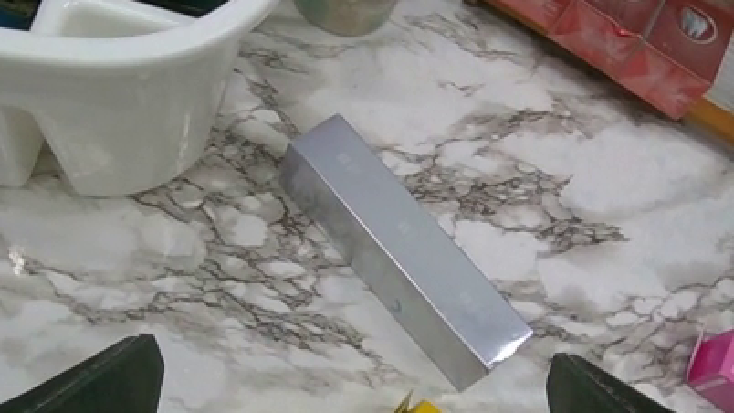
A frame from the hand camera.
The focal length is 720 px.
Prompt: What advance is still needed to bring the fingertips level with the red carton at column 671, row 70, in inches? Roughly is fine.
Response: 13 in

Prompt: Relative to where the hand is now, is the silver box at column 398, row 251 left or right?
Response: Right

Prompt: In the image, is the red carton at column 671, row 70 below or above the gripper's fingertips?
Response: Above

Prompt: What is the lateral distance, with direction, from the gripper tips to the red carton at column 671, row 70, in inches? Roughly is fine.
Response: 8 in to the right

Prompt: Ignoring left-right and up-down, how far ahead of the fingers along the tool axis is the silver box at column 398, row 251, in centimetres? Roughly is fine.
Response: 18 cm

